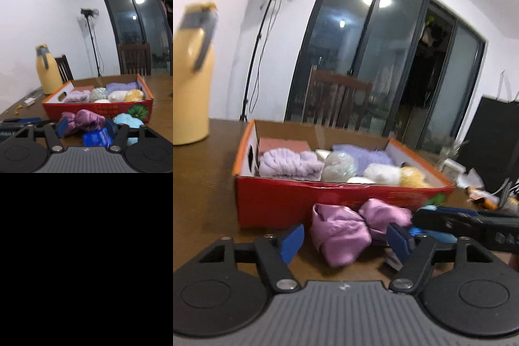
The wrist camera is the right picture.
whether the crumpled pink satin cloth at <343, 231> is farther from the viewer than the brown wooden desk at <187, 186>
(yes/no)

no

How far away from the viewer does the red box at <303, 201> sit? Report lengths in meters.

Around 0.21 m.

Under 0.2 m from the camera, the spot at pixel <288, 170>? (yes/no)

no

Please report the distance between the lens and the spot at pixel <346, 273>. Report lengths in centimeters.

That's 19 cm.

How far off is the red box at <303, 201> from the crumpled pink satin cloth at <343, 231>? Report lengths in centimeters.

Approximately 5 cm.

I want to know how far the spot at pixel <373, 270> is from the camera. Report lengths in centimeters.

The camera is 20 cm from the spot at pixel <373, 270>.

